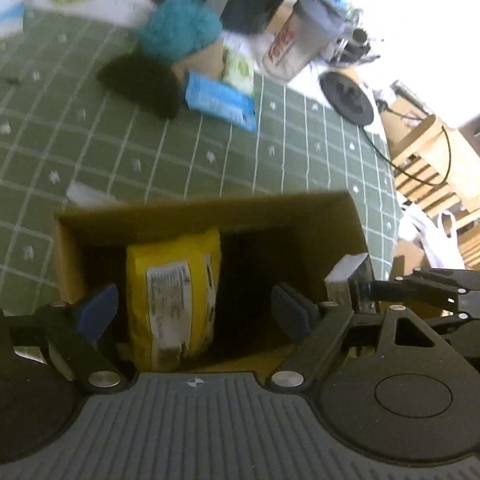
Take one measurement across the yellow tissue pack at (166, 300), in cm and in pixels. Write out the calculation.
Actual size ≈ 7.5 cm
Opposite edges: (126, 302), (216, 298)
Size in pixels = √((216 − 126)² + (302 − 298)²) = 90 px
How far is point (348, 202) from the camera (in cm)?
26.3
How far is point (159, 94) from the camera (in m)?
0.384
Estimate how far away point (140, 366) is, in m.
0.256
